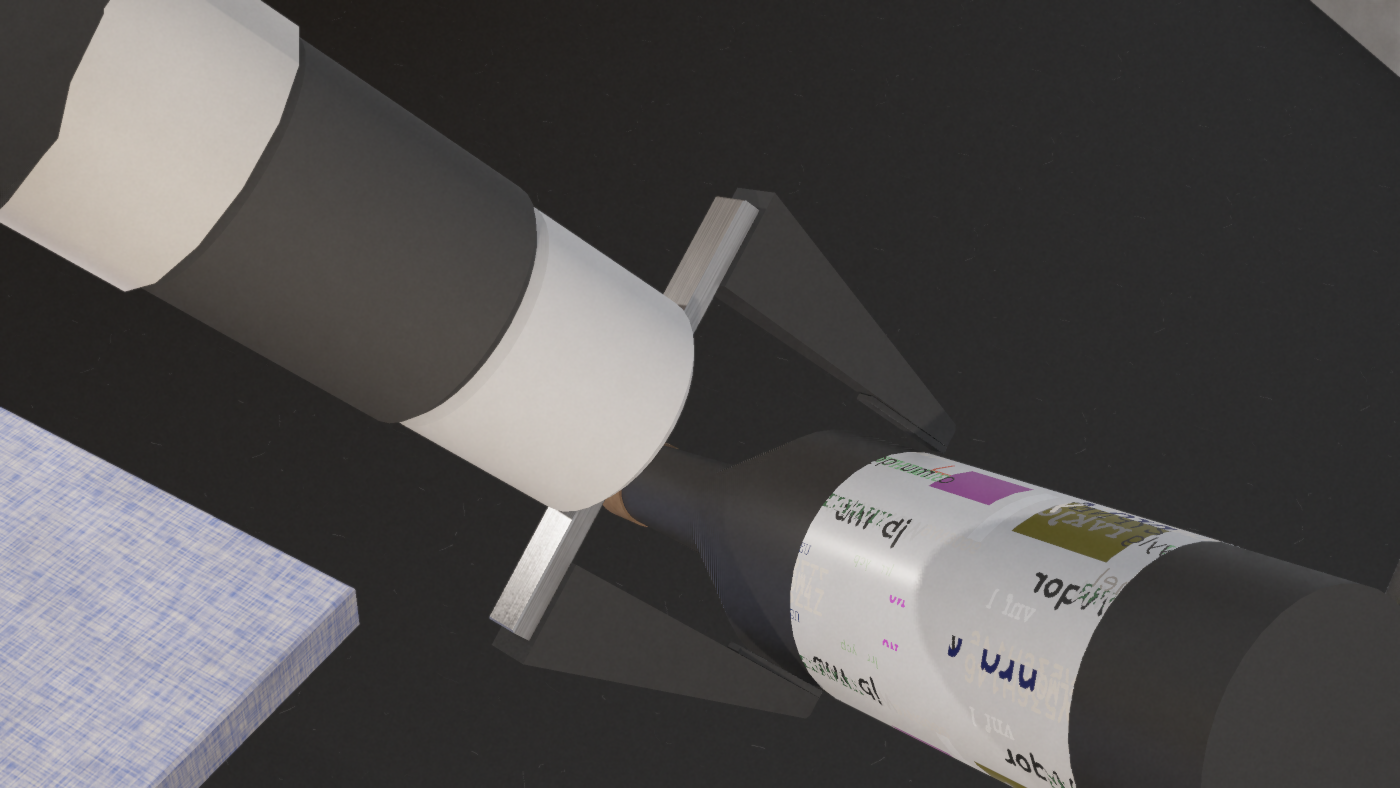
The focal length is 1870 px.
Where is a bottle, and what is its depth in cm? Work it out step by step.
Position in the image: (1036, 621)
Opposite edges: (965, 763), (1048, 489)
Span in the image = √((1048 − 965)² + (763 − 489)²) = 286 px
Real span ≈ 7.3 cm
Distance = focal length × real span ÷ span in the image = 1870 × 7.3 ÷ 286 = 47.7 cm
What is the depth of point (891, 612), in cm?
48.3
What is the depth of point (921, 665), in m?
0.473
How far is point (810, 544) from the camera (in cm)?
51.6
